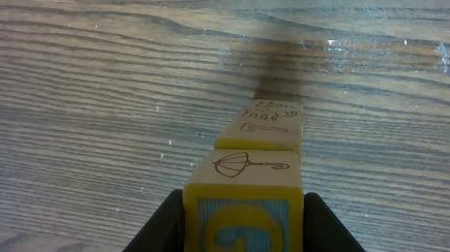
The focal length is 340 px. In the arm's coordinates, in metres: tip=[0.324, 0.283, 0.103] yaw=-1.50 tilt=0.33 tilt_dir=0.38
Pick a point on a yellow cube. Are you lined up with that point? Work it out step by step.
Yellow cube: pixel (243, 200)
Where the gripper would land: (254, 210)
Gap right in the picture ≈ 0.000 m
Gap up in the picture ≈ 0.009 m
Picture right, in the arm's axes = (cos(yaw), sin(yaw)) = (cos(-1.50), sin(-1.50)) = (0.071, -0.997)
Picture up, in the arm's axes = (-sin(yaw), cos(yaw)) = (0.997, 0.071)
Move = gap right * picture right + gap up * picture up = 0.000 * (0.071, -0.997) + 0.009 * (0.997, 0.071) = (0.009, 0.001) m
New position = tip + move = (0.324, 0.283) + (0.009, 0.001) = (0.333, 0.284) m
Length of the move = sqrt(0.009^2 + 0.001^2) = 0.009 m
Lined up (within 0.02 m)? 0.009 < 0.02, so yes
